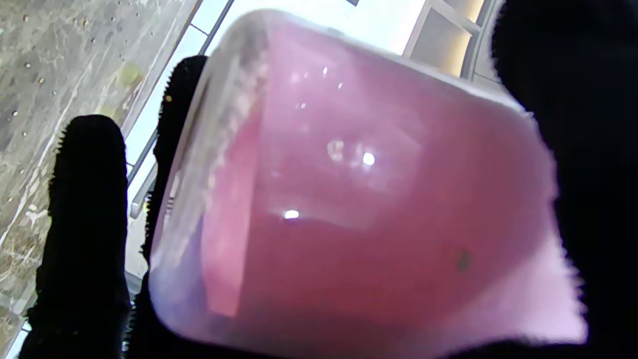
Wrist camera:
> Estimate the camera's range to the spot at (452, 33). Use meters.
0.788 m
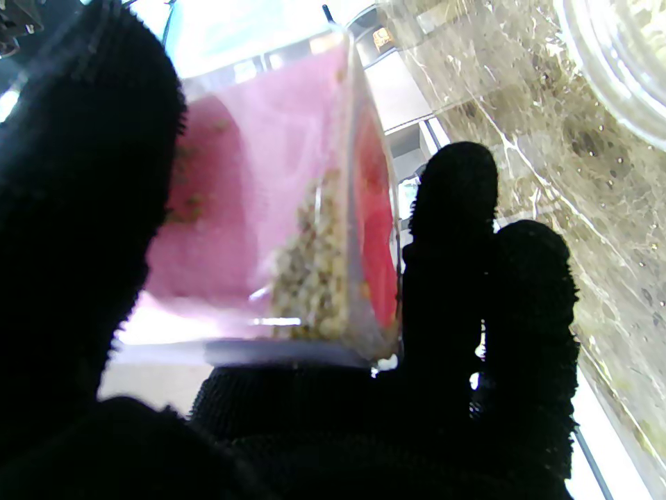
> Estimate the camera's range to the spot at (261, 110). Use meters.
0.083 m
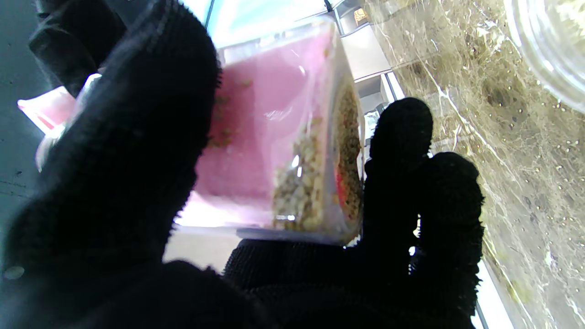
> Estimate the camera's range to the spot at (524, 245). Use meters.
0.289 m
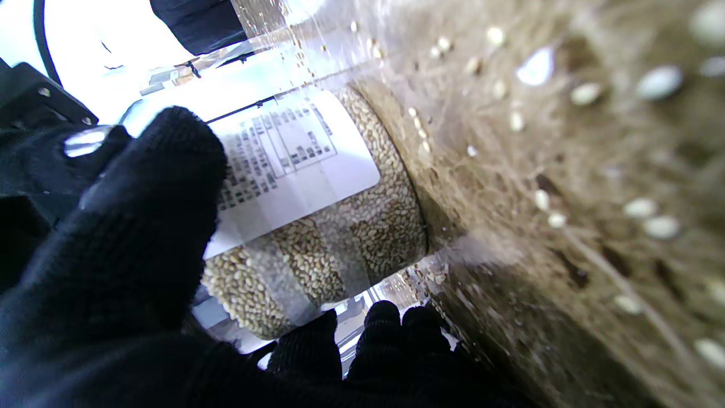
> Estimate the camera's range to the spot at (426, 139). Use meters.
0.079 m
